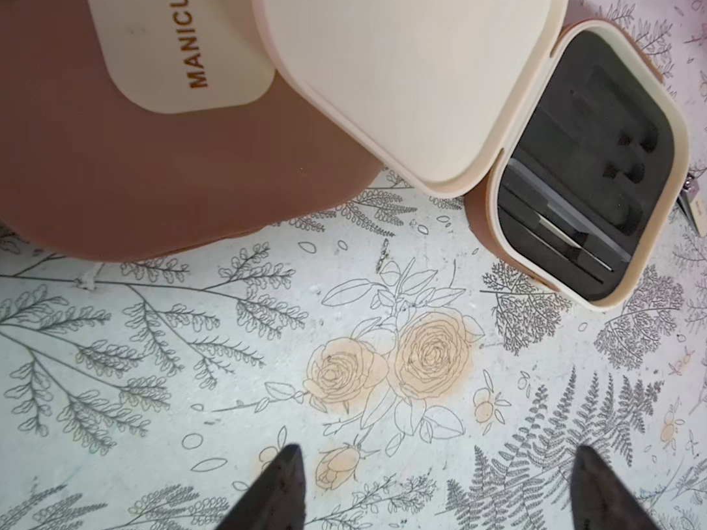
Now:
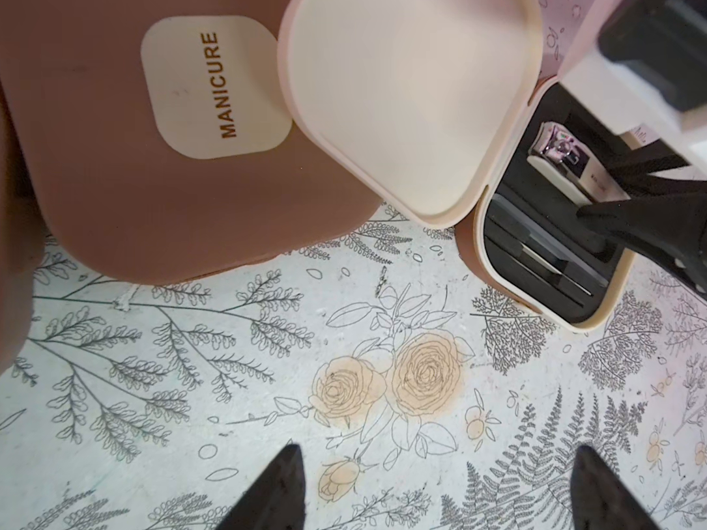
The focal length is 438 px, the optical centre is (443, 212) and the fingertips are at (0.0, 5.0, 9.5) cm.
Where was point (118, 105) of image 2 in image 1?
[58, 45]
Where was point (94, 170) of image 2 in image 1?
[32, 126]
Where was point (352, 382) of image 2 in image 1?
[350, 365]
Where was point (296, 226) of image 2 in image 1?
[284, 194]
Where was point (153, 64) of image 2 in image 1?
out of view
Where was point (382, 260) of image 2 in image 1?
[384, 232]
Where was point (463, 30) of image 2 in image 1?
out of view
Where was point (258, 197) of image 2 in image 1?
[237, 160]
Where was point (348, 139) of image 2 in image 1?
[343, 92]
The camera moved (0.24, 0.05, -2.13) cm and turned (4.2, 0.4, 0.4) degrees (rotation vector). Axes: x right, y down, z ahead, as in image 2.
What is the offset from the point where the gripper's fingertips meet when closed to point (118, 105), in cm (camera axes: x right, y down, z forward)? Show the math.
Match in image 1: (58, 45)
Lens distortion: small
With the camera's turn undone = (58, 45) rotated by (-4.2, -0.4, -0.4) degrees = (61, 83)
Parallax in x = 61 − 118 = -57 px
Pixels from centre = 61 − 443 = -382 px
Depth = (focal length × move right − pixels from centre × move ahead) ÷ parallax = (438 × 0.24 − (-382) × (-2.13)) ÷ (-57) = (105.12 − 813.66) ÷ (-57) = -708.54 ÷ (-57) = 12.4 cm
Right of the camera = (x − centre x) × depth ÷ focal length = (118 − 443) × 12.4 ÷ 438 = -9.2 cm
Down from the camera = (y − centre y) × depth ÷ focal length = (105 − 212) × 12.4 ÷ 438 = -3.0 cm
From the fingertips = (right, down, depth) − fingertips = (-9.2, -3.0, 12.4) − (0.0, 5.0, 9.5) = (-9.2, -8.0, 2.9) cm
Between the fingers? no
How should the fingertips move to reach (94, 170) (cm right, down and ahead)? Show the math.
Match in image 1: (32, 126)
Lens distortion: small
With the camera's turn undone = (32, 126) rotated by (-4.2, -0.4, -0.4) degrees = (30, 161)
Parallax in x = 30 − 94 = -64 px
Pixels from centre = 30 − 443 = -413 px
Depth = (focal length × move right − pixels from centre × move ahead) ÷ parallax = (438 × 0.24 − (-413) × (-2.13)) ÷ (-64) = (105.12 − 879.69) ÷ (-64) = -774.57 ÷ (-64) = 12.1 cm
Right of the camera = (x − centre x) × depth ÷ focal length = (94 − 443) × 12.1 ÷ 438 = -9.6 cm
Down from the camera = (y − centre y) × depth ÷ focal length = (170 − 212) × 12.1 ÷ 438 = -1.2 cm
From the fingertips = (right, down, depth) − fingertips = (-9.6, -1.2, 12.1) − (0.0, 5.0, 9.5) = (-9.6, -6.2, 2.6) cm
Between the fingers? no
